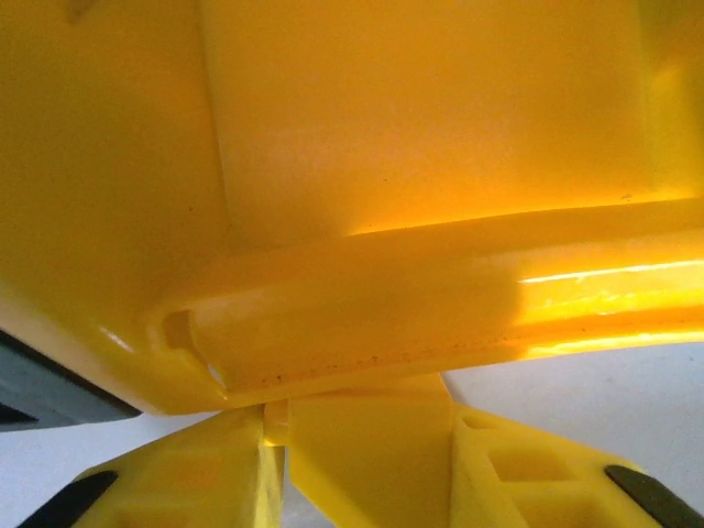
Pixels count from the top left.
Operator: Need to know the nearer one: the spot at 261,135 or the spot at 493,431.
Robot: The spot at 493,431.
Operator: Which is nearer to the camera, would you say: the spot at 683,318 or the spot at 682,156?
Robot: The spot at 683,318.
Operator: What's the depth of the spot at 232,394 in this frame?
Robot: 6.8 cm.
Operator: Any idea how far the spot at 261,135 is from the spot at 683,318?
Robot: 8.8 cm.
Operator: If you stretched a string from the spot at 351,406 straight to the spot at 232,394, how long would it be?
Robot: 2.1 cm.
